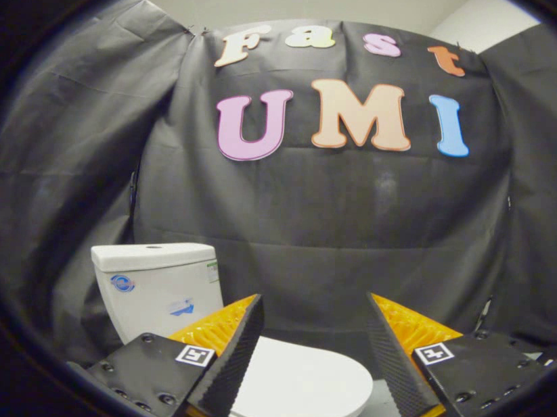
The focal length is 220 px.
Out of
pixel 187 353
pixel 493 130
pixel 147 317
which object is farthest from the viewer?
pixel 493 130

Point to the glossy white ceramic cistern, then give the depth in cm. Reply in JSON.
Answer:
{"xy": [158, 287], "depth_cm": 42.0}

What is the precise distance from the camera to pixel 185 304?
482 mm

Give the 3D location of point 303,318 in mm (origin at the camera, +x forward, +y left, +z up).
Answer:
(686, -72, -444)

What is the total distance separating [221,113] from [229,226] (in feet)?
1.618

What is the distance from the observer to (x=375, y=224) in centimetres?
66.4

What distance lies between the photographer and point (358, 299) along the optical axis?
0.661 m

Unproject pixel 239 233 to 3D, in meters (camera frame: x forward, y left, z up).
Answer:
(0.736, 0.132, -0.095)

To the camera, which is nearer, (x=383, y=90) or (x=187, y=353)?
(x=187, y=353)

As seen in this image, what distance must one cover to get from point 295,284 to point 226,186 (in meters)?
0.450

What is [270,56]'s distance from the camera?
2.409 ft

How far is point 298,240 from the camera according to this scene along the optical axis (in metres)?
0.703

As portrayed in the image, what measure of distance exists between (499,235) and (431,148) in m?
0.531

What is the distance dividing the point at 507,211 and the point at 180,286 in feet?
4.037

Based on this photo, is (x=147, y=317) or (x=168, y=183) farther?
(x=168, y=183)

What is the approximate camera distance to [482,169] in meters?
0.585

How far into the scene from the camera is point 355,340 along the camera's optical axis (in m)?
0.643

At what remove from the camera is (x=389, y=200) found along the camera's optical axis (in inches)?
25.77
